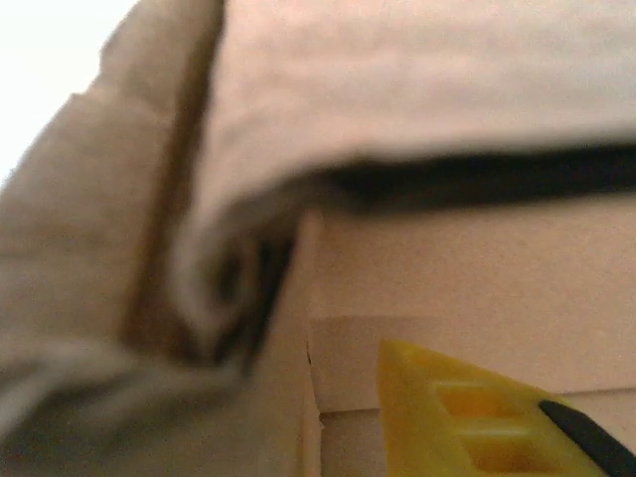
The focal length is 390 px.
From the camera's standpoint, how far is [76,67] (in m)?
0.339

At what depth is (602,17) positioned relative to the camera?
0.311 metres

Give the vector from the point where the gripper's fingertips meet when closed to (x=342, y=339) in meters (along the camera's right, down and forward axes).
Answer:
(0.011, 0.017, 0.083)

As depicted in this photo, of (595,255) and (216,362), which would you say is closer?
(216,362)

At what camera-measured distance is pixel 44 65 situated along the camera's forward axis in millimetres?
344

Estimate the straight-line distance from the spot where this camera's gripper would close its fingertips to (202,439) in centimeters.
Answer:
4.3

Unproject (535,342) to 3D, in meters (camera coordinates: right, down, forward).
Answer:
(0.099, 0.048, 0.175)

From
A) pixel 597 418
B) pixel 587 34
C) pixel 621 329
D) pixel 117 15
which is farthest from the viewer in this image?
pixel 117 15

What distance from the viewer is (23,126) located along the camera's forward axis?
0.289 meters

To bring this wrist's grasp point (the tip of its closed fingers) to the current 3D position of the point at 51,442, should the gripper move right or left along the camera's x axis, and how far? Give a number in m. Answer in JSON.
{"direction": "left", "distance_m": 0.038}

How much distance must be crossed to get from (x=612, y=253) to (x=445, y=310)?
0.099 metres

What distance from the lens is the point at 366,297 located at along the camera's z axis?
0.191 metres

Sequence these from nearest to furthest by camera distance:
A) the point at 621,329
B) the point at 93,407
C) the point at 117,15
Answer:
the point at 93,407
the point at 621,329
the point at 117,15

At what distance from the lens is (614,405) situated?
0.158 m

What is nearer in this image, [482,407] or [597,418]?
[482,407]

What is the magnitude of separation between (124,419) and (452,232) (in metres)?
0.191

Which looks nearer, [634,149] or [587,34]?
[634,149]

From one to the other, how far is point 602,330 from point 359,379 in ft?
0.379

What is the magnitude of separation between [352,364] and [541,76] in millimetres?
282

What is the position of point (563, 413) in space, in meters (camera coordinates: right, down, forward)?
(0.039, 0.028, 0.061)

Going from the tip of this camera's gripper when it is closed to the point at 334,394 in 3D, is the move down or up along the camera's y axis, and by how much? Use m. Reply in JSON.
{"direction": "down", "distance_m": 0.037}

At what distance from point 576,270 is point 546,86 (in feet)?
0.566

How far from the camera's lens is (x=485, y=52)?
1.070 ft

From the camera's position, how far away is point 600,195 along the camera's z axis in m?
0.228

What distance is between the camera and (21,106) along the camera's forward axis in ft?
1.004

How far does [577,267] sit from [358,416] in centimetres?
13.7

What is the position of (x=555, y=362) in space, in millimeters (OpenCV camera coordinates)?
(105, 55, 169)
